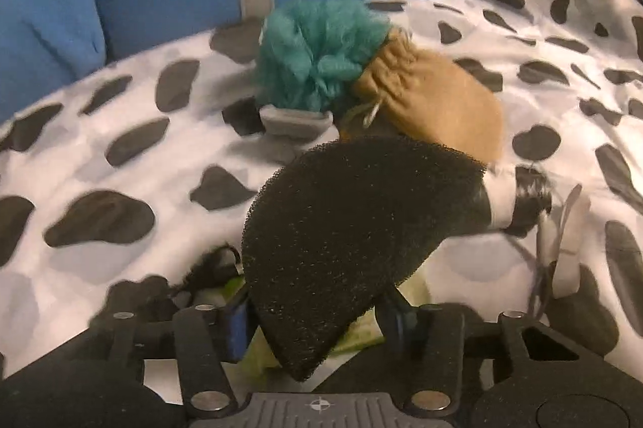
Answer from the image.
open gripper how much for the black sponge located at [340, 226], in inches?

My estimate is 2.2 in.

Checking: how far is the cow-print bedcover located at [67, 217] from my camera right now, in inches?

That's 8.8 in.

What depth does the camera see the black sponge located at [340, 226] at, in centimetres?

The black sponge located at [340, 226] sits about 12.1 cm away.

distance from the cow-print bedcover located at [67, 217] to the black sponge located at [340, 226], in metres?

roughly 0.215 m

